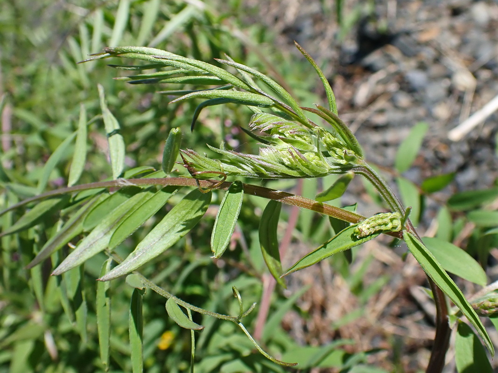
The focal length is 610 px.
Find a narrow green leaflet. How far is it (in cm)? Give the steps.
Pixel: (445, 284)
Opposite edges: (405, 231), (493, 354)
Size in the image = √((493 - 405)² + (354 - 231)²) = 151 px
Actual size ≈ 2.8 cm
Depth = focal length × actual size / size in the image = 610 × 2.8 / 151 = 11.3 cm
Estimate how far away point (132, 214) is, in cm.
12.8
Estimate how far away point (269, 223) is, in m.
0.131
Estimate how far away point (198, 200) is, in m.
0.124
